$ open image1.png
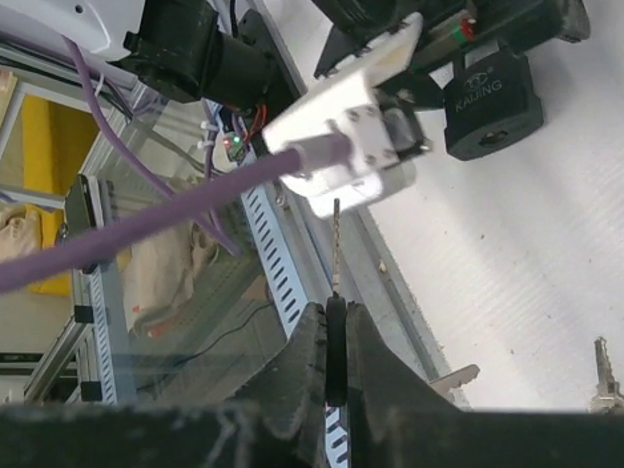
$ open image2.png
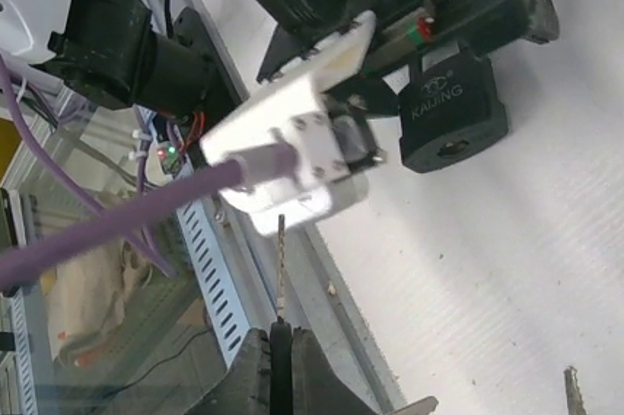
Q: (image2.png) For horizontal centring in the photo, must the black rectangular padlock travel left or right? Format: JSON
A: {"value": "left"}
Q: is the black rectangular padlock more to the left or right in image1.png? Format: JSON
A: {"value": "right"}
